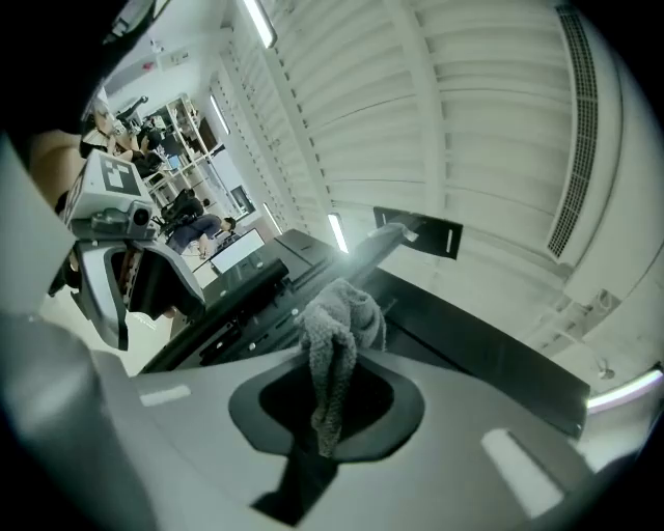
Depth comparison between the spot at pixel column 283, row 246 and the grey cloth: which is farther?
The spot at pixel column 283, row 246.
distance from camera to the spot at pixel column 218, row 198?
155.0 in.
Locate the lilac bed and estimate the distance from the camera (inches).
Not found.
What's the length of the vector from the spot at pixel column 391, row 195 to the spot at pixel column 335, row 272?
64.7 in.
